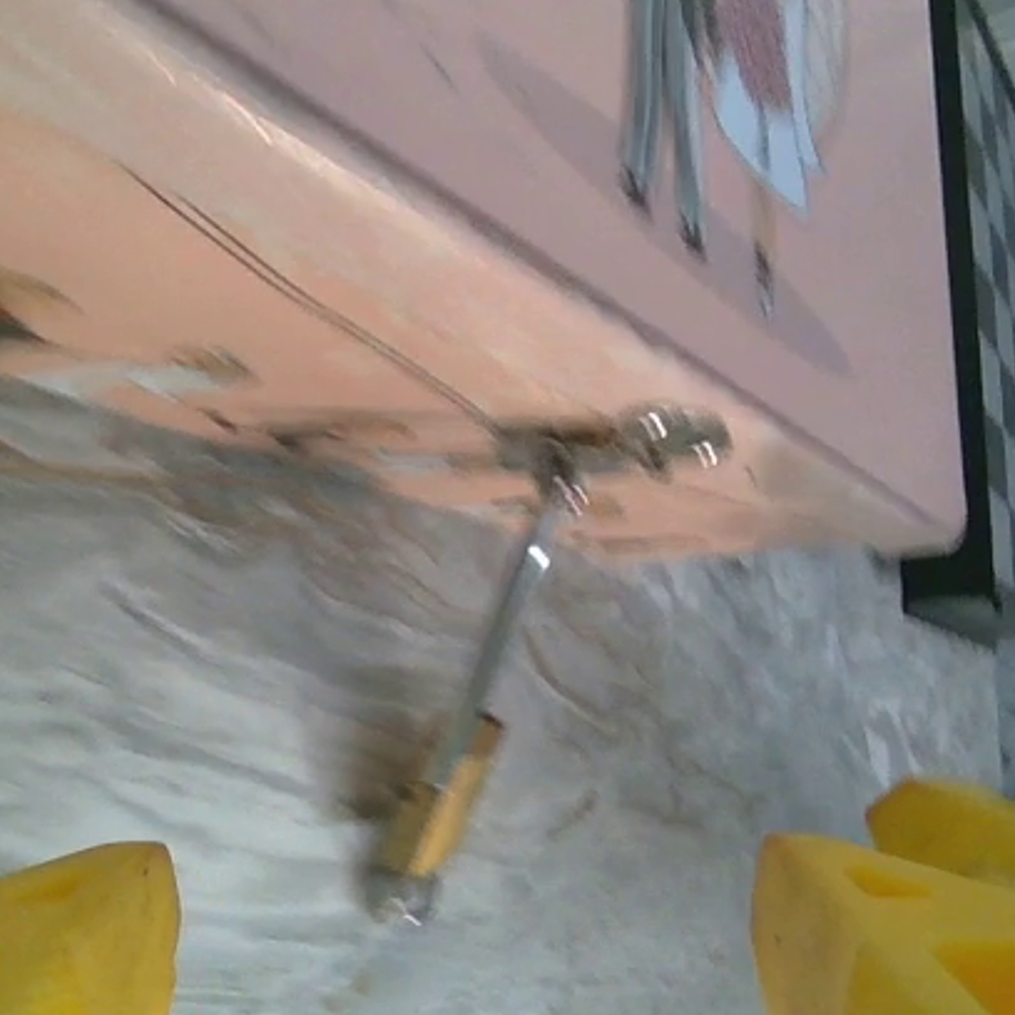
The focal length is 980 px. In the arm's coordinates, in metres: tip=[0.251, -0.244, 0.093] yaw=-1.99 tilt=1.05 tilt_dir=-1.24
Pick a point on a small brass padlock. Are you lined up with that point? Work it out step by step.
Small brass padlock: pixel (449, 799)
Spot straight below the gripper: (40, 831)
Offset right in the picture ≈ 0.065 m
Offset up in the picture ≈ 0.002 m
Picture right, in the arm's axes = (cos(yaw), sin(yaw)) = (cos(-1.99), sin(-1.99)) = (-0.407, -0.913)
Picture up, in the arm's axes = (-sin(yaw), cos(yaw)) = (0.913, -0.407)
Move = offset right * picture right + offset up * picture up = 0.065 * (-0.407, -0.913) + 0.002 * (0.913, -0.407) = (-0.025, -0.060) m
Target = tip + move = (0.251, -0.244) + (-0.025, -0.060) = (0.226, -0.304) m
Length of the move = sqrt((-0.025)^2 + (-0.060)^2) = 0.065 m
Lined up (within 0.02 m)? 0.065 >= 0.02, so no
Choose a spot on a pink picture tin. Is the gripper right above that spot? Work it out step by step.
Pink picture tin: pixel (389, 78)
Spot straight below the gripper: (40, 831)
Offset right in the picture ≈ -0.018 m (measured in the arm's xy plane; from this camera angle, the point appears right of the landing spot)
Offset up in the picture ≈ 0.074 m
Picture right, in the arm's axes = (cos(yaw), sin(yaw)) = (cos(-1.99), sin(-1.99)) = (-0.407, -0.913)
Picture up, in the arm's axes = (-sin(yaw), cos(yaw)) = (0.913, -0.407)
Move = offset right * picture right + offset up * picture up = -0.018 * (-0.407, -0.913) + 0.074 * (0.913, -0.407) = (0.075, -0.014) m
Target = tip + move = (0.251, -0.244) + (0.075, -0.014) = (0.326, -0.258) m
Length of the move = sqrt(0.075^2 + (-0.014)^2) = 0.076 m
Lined up (within 0.02 m)? 0.076 >= 0.02, so no
